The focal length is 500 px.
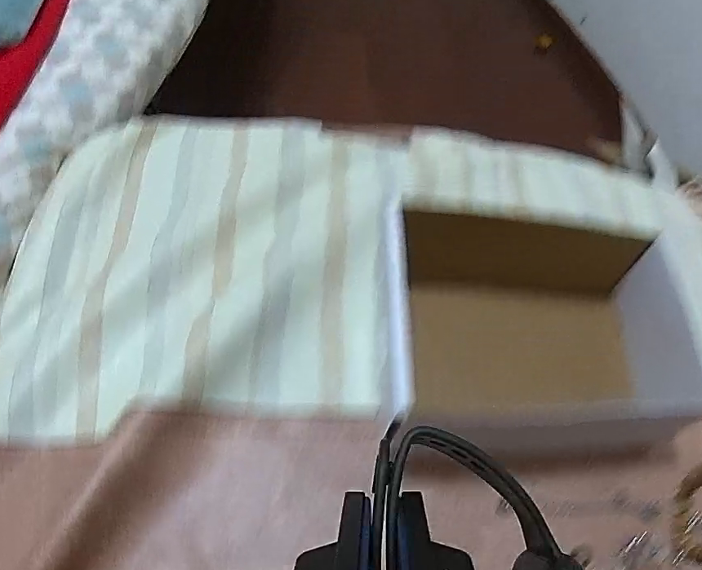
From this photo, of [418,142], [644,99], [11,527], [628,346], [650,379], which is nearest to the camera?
[11,527]

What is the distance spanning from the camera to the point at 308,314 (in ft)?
0.984

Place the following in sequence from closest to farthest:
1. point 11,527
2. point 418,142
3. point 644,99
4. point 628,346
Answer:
point 11,527 → point 628,346 → point 418,142 → point 644,99

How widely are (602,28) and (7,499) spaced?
5.750 ft

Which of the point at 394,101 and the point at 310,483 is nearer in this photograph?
the point at 310,483

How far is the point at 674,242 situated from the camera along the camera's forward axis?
372 mm

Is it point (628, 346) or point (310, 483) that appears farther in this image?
point (628, 346)

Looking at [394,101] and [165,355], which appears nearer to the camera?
[165,355]

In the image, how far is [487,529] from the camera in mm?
237

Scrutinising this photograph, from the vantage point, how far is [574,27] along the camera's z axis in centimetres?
147.9

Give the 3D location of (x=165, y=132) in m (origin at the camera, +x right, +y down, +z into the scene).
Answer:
(-0.156, -0.134, 0.392)

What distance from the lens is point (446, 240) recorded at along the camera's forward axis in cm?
30.2

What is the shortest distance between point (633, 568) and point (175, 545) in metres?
0.261

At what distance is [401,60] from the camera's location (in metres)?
1.318

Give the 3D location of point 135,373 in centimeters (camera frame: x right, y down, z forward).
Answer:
(-12.2, 4.6, 26.1)

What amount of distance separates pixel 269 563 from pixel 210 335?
127mm

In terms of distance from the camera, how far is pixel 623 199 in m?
0.395

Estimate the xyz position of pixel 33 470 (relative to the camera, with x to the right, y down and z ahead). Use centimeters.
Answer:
(-18.3, 9.6, 22.8)

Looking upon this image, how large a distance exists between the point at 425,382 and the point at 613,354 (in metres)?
0.136

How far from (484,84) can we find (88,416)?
1.332 meters

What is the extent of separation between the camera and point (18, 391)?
25.2 cm

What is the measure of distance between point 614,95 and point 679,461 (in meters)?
1.353

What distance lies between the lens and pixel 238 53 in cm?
128.2
